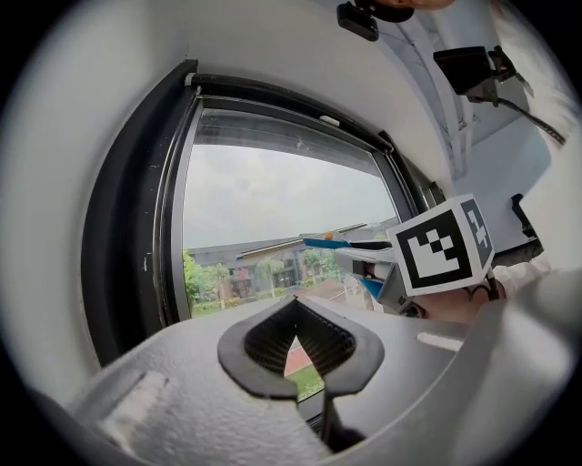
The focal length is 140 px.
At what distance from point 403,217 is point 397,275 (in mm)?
594

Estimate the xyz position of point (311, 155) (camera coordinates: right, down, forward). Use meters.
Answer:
(0.061, -0.250, 0.422)

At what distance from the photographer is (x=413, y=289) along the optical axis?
3.53 inches

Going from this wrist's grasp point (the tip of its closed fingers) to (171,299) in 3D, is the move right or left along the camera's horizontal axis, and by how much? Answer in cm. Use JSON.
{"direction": "left", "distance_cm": 19.4}

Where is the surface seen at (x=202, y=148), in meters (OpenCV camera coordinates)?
(-0.220, -0.198, 0.270)

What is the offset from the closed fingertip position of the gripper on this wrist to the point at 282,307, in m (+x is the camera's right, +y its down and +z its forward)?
(-0.015, -0.001, -0.023)

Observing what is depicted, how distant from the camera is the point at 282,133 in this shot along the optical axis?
1.272ft

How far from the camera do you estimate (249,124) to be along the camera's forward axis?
34.0 cm

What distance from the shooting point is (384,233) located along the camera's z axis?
505 mm

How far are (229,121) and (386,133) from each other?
30.11 inches

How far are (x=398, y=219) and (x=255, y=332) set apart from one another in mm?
717

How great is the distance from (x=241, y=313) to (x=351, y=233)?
1.335ft

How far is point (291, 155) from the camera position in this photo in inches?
15.19

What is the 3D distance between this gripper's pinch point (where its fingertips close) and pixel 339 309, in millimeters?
37

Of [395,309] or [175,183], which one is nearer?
[395,309]

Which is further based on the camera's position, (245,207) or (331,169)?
(331,169)

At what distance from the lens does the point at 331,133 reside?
47.9 centimetres

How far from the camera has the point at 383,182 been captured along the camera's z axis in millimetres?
598

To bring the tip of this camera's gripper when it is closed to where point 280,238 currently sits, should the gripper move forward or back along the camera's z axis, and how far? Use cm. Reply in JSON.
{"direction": "forward", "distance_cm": 20.5}

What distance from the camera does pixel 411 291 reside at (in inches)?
3.58

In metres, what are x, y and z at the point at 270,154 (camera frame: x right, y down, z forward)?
(-0.063, -0.213, 0.354)

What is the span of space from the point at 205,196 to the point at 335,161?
441 mm

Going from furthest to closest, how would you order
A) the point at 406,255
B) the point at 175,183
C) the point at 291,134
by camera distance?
1. the point at 291,134
2. the point at 175,183
3. the point at 406,255

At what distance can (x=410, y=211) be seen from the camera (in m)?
0.496

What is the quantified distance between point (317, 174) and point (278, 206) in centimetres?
18.4

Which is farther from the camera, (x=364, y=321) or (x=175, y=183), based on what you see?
(x=175, y=183)

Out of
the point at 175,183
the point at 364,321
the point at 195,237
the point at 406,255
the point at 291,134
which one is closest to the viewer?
the point at 364,321
